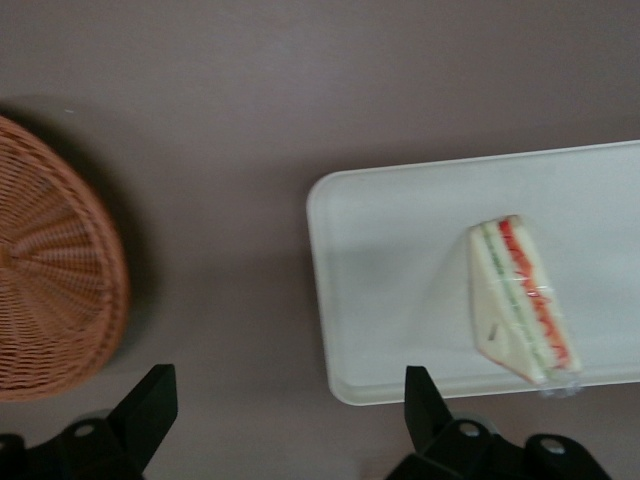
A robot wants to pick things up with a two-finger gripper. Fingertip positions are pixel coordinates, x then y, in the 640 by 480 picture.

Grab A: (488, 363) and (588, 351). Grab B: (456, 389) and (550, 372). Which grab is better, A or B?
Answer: A

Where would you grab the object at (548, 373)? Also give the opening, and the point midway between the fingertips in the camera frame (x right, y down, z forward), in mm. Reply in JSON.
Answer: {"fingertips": [[489, 363], [587, 343]], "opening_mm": 82, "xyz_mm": [183, 92, 328]}

